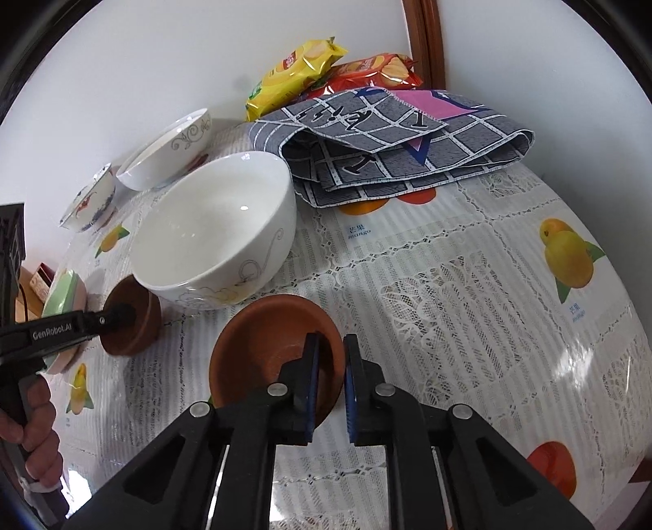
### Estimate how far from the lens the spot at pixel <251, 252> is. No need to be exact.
12 centimeters.

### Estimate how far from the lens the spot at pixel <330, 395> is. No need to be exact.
10 centimeters.

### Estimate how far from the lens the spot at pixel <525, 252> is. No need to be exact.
14 centimeters.

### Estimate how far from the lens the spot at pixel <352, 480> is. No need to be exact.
9 centimeters.

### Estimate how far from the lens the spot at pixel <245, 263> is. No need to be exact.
12 centimeters.

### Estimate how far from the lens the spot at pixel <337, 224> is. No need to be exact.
19 centimeters.

